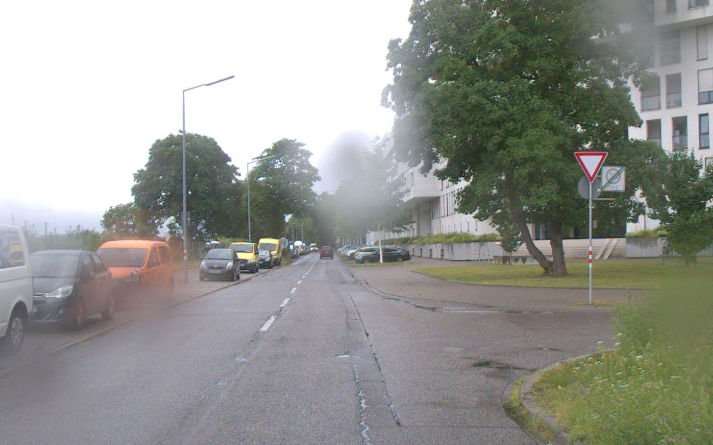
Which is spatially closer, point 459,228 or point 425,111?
point 425,111

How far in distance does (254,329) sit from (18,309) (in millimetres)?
4278

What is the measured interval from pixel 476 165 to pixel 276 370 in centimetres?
2211

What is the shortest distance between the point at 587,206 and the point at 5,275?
24.4m

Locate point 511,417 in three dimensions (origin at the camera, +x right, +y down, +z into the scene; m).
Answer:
(1.43, 1.72, 7.28)

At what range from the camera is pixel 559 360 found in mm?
10491

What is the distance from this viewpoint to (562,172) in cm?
2859

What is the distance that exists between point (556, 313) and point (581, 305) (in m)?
1.59

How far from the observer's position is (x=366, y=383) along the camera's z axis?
8.99 meters

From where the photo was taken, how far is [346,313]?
18.4 metres

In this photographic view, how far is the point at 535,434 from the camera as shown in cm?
675

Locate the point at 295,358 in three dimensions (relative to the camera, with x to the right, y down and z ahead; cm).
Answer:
(-87, 183, 1111)

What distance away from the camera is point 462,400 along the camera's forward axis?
790 cm

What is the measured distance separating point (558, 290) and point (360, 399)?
56.3 ft

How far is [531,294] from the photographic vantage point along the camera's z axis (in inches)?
900

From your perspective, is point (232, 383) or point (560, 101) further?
point (560, 101)

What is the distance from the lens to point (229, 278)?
3780 cm

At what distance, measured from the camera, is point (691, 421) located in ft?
12.5

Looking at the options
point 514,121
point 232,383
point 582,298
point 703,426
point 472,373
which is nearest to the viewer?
point 703,426

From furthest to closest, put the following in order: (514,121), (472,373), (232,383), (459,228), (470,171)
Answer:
(459,228), (470,171), (514,121), (472,373), (232,383)

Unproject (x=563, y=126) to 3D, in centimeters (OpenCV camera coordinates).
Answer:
(763, -339, 2936)

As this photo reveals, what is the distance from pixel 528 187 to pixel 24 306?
869 inches

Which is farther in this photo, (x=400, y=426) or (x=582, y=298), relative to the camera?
(x=582, y=298)
